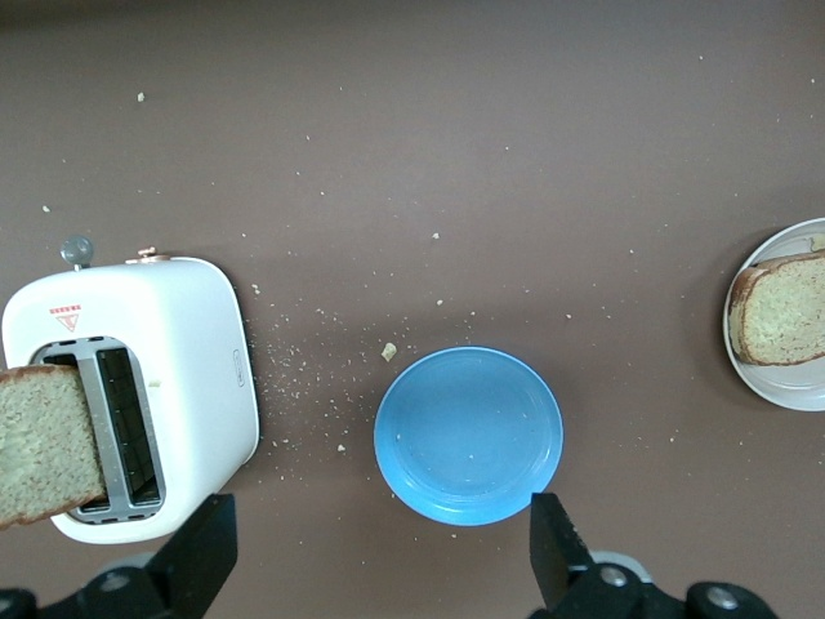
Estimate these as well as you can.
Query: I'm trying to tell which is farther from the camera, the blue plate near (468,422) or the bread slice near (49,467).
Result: the blue plate
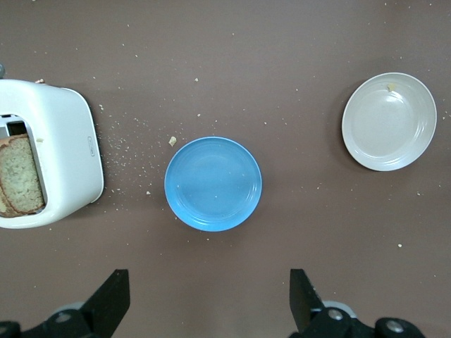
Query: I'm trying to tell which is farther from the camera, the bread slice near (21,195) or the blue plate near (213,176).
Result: the blue plate
